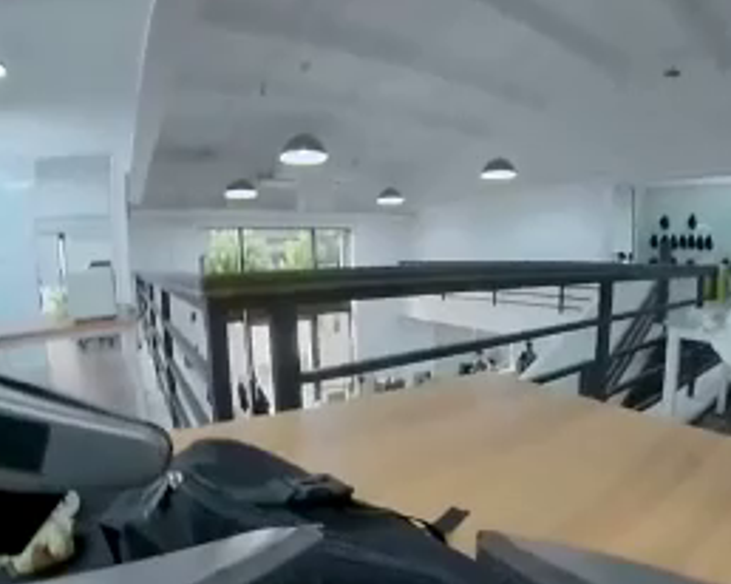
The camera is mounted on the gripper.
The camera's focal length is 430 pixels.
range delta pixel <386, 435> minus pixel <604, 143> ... -472 centimetres.
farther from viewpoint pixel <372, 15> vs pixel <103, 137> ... Pixel <103, 137>.
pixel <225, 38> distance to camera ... 385 centimetres.
